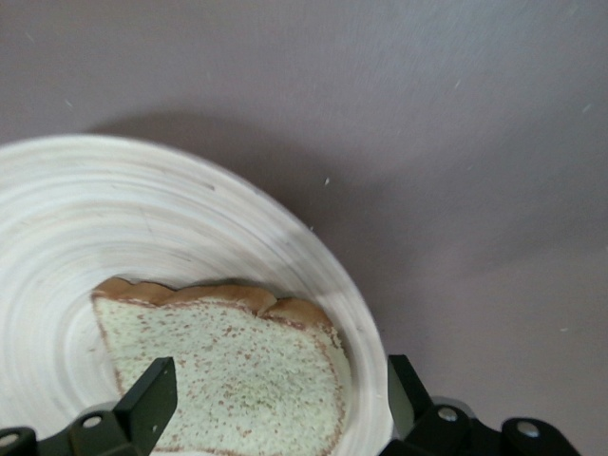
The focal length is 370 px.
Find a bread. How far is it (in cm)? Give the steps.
Position in the image: (262, 370)
Endpoints: (113, 363), (350, 377)
Apparent size = √((350 - 113)² + (377 - 363)²) = 237 px
True size ≈ 13.8 cm
Distance from the camera = focal length · true size / apparent size = 370 · 13.8 / 237 = 21.5 cm
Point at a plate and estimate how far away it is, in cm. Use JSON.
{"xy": [98, 208], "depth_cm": 18.9}
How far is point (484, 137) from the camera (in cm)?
19.1
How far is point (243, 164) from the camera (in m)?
0.21
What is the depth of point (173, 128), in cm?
20.4
